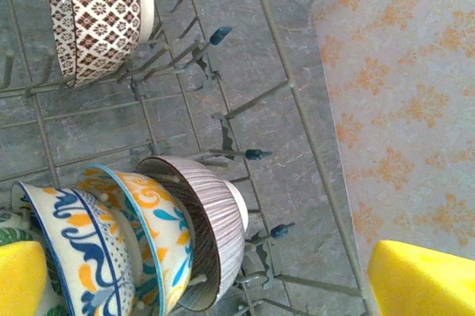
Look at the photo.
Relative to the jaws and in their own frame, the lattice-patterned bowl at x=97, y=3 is 0.065 metres to the left, 0.056 metres up and 0.142 metres forward.
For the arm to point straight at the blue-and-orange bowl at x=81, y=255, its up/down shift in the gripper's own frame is 0.053 metres down.
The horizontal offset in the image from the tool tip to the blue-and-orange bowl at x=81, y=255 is 0.062 metres to the left.
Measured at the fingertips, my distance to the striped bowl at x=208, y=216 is 0.104 metres.
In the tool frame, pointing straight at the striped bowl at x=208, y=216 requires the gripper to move down.
